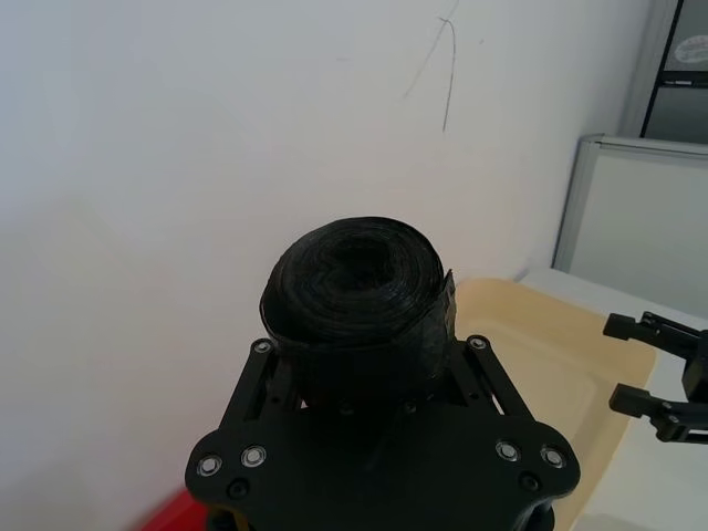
Where in the image can you see the grey partition? (632, 220)
